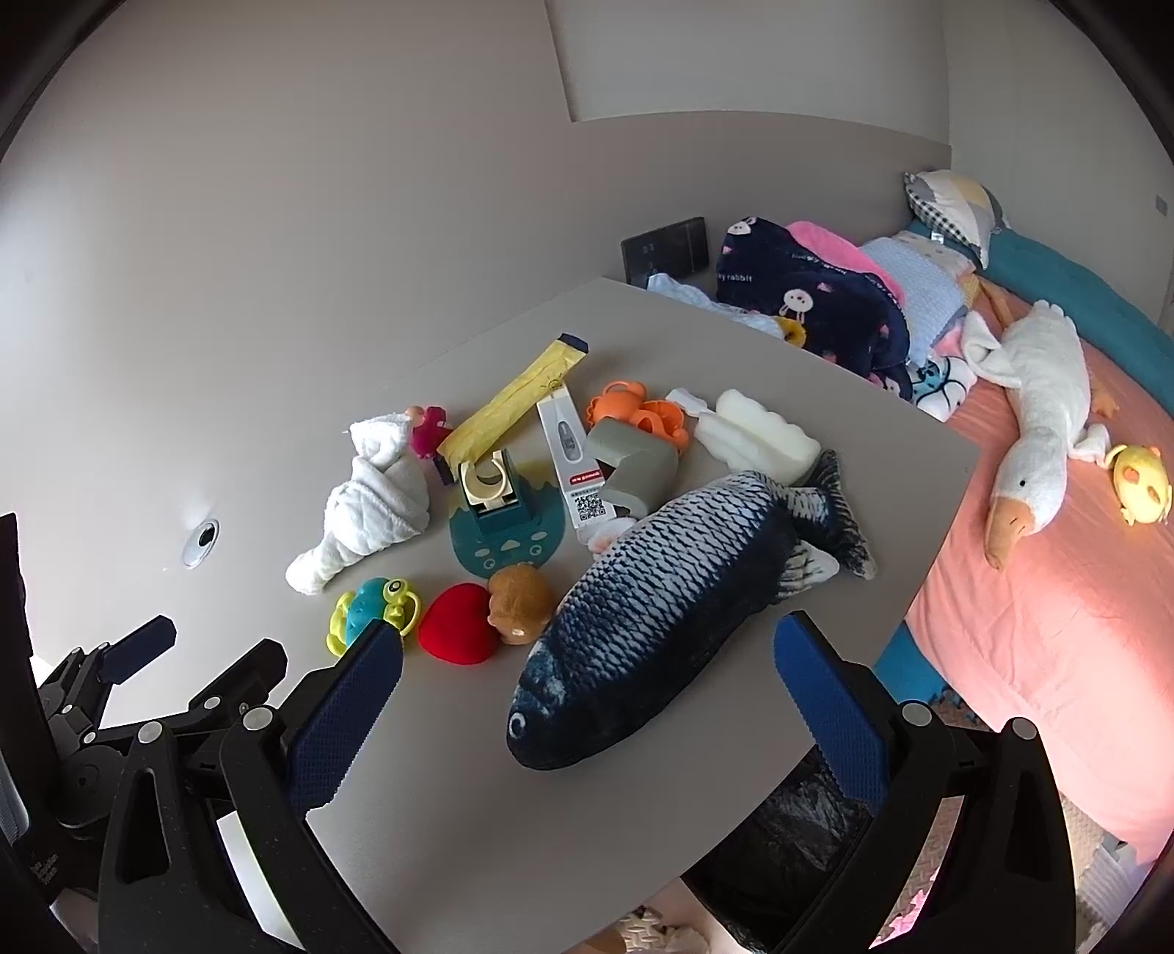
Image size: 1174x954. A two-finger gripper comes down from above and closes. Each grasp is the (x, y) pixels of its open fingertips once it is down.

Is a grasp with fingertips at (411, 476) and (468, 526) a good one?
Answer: No

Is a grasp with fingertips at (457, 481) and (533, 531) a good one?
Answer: Yes

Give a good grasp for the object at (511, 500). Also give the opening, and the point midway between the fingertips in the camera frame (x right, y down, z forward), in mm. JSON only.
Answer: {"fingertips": [[457, 512], [542, 481]], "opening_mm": 59, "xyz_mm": [-58, 3, 290]}

